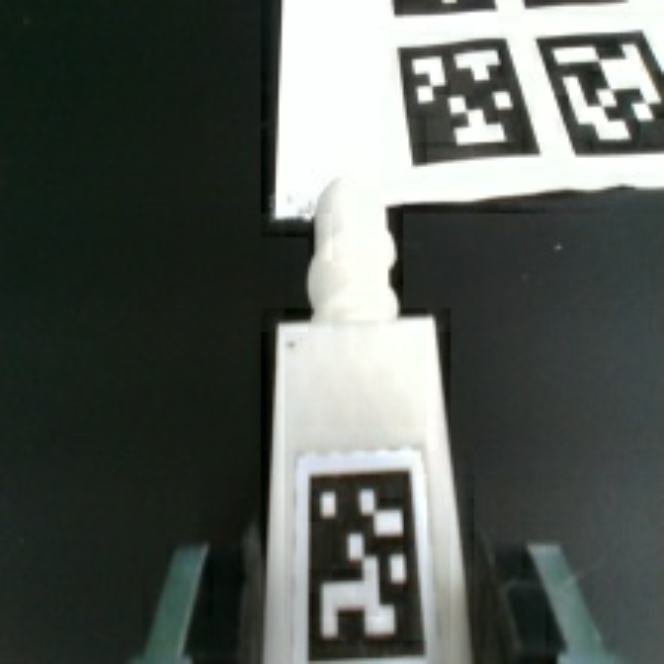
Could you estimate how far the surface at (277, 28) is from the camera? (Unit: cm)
~21.5 centimeters
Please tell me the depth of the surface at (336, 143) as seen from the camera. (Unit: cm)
~18.3 centimeters
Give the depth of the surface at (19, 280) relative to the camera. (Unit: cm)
~16.0 centimeters
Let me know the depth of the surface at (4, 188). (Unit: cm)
~17.8 centimeters
